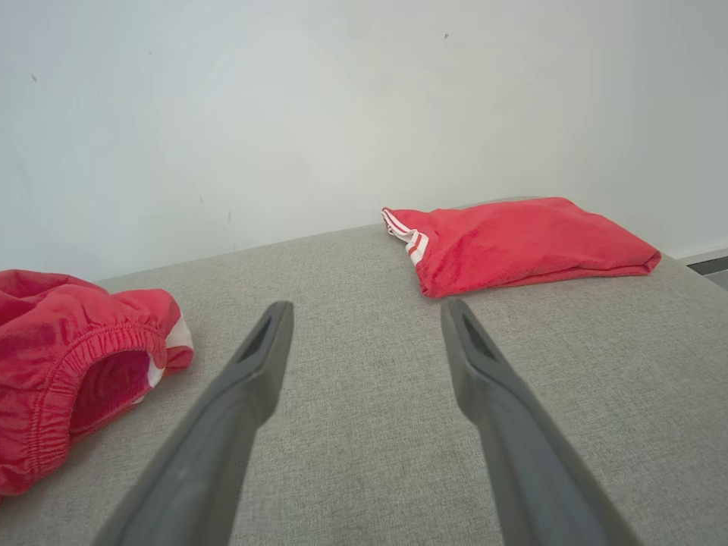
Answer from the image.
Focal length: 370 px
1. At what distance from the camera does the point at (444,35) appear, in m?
It's roughly 0.550 m from the lens.
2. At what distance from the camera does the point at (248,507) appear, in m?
It's roughly 0.188 m from the lens.
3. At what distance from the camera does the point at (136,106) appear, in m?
It's roughly 0.553 m from the lens.
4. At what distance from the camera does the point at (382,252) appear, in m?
It's roughly 0.400 m from the lens.
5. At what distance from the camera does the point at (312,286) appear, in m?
It's roughly 0.358 m from the lens.
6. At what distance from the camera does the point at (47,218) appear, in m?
It's roughly 0.608 m from the lens.
